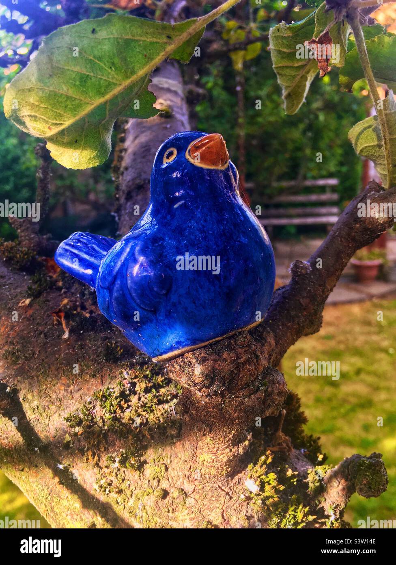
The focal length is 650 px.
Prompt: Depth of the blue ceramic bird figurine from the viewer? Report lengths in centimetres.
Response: 25.0 cm from the camera.

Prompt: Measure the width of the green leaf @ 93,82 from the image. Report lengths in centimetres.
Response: I'd estimate 3.8 cm.

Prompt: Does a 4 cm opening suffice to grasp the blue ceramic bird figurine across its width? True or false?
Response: false

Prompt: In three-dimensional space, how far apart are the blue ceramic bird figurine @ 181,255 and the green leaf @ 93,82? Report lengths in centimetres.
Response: ~7.2 cm

